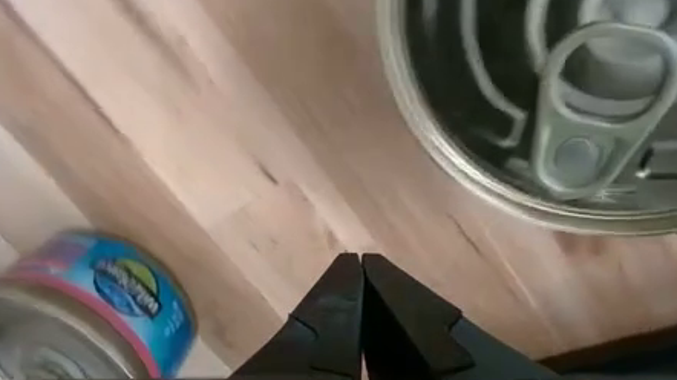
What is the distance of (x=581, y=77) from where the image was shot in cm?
12.9

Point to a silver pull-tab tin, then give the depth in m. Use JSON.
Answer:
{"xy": [584, 66], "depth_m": 0.128}

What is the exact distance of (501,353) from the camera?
2.54 inches

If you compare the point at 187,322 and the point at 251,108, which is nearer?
the point at 251,108

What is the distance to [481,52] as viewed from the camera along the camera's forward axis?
132mm

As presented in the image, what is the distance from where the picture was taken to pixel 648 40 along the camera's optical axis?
12.2 cm

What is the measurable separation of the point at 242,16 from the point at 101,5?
47 mm

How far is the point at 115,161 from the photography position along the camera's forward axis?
0.178 m

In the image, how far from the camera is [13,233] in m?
0.212

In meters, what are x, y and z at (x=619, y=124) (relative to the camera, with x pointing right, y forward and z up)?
(0.074, 0.133, 0.017)

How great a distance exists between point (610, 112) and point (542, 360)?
0.303 feet

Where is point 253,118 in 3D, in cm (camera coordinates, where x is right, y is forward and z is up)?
(-2.7, 15.7, 2.3)

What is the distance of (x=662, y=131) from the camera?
13.1cm

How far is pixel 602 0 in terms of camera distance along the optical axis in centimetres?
12.0

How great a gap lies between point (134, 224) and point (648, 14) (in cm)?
17.9

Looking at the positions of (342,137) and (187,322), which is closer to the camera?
(342,137)

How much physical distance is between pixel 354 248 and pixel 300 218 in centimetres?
2.2
